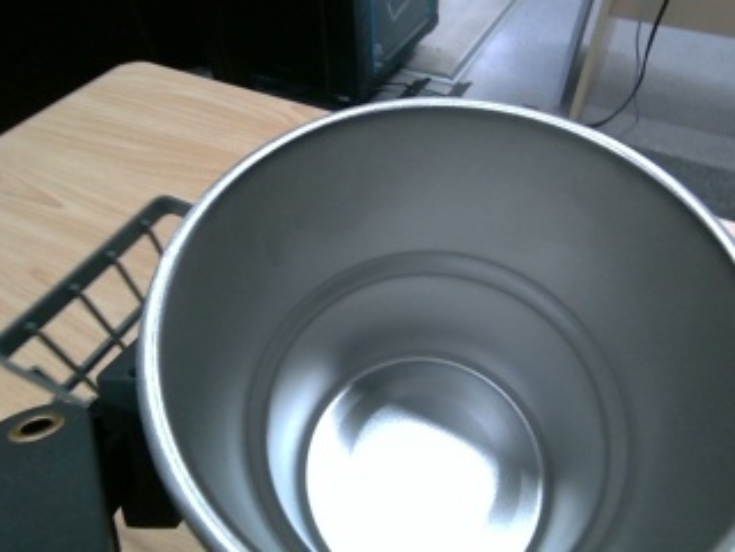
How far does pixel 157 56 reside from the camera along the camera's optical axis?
132.5 cm

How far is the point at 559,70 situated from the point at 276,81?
1.02 meters

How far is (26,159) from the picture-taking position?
1.395 ft

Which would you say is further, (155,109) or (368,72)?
(368,72)

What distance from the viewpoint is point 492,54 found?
1.90 meters

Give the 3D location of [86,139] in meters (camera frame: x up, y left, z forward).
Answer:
(0.118, 0.242, 0.441)

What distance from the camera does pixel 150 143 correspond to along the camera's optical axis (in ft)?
1.42

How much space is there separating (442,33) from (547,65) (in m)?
0.46

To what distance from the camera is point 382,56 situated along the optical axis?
1625 mm

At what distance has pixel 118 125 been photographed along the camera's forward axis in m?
0.45

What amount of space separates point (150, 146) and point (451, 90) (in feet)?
4.89

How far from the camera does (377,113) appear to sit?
0.08 meters

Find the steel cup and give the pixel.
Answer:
[469,332]

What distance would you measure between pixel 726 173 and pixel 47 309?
5.598ft

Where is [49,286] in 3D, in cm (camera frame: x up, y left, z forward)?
(-0.7, 20.7, 33.4)

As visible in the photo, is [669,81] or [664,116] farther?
[669,81]

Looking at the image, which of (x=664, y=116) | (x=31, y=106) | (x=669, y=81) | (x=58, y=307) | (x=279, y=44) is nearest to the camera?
(x=58, y=307)

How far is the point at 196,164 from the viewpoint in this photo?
410 millimetres
